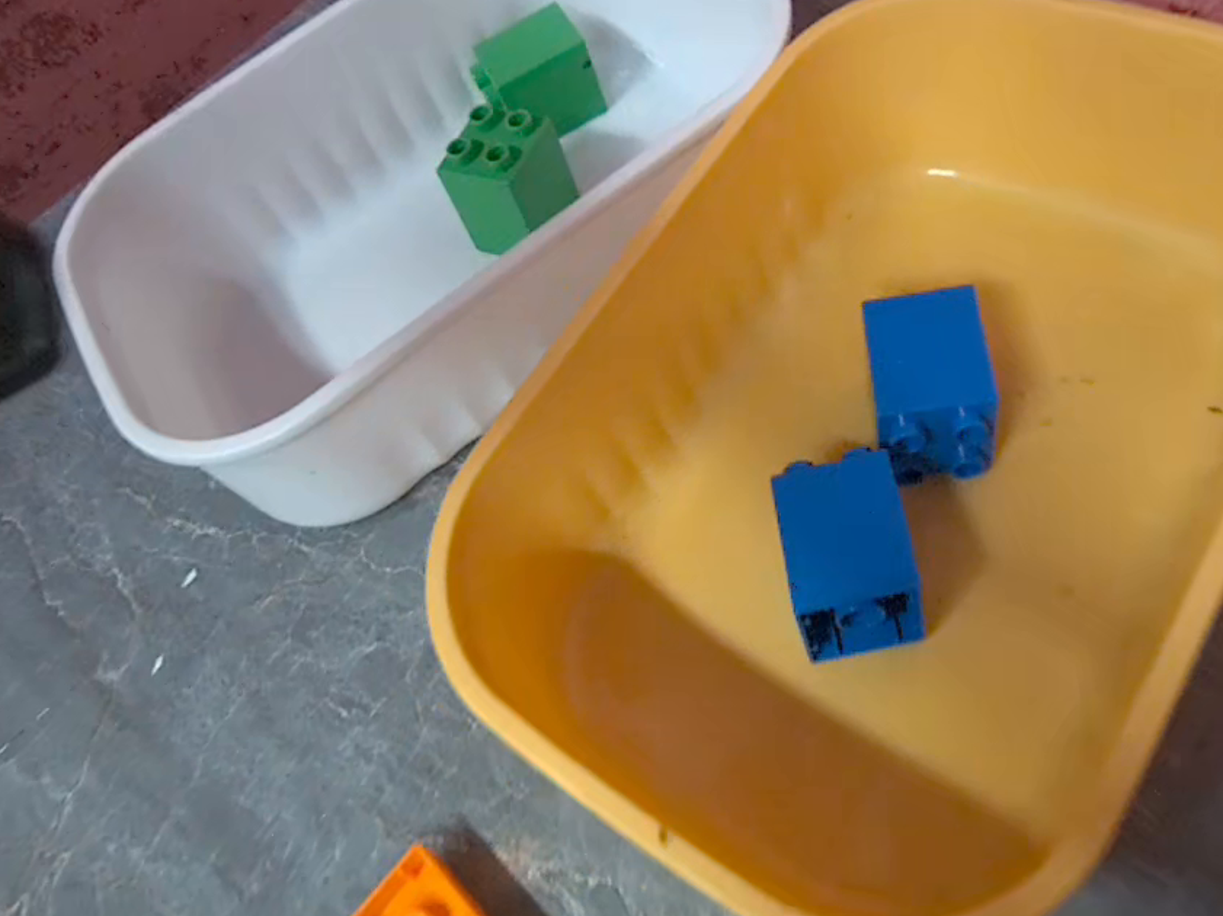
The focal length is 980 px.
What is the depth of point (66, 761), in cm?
31.1
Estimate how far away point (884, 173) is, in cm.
33.7
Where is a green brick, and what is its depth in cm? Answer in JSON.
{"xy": [532, 66], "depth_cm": 37.5}
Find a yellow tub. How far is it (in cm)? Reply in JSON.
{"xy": [1114, 162], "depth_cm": 30.1}
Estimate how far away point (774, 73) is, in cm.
29.3
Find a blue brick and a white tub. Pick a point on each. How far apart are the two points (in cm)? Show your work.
Blue brick: pixel (842, 513), depth ~ 25.0 cm
White tub: pixel (300, 332), depth ~ 37.9 cm
Gap across the image ~ 19.8 cm
Depth gap = 37.9 - 25.0 = 12.9 cm
Straight-line distance = sqrt(gap across the image**2 + depth gap**2) = sqrt(19.8**2 + 12.9**2) = 23.6 cm
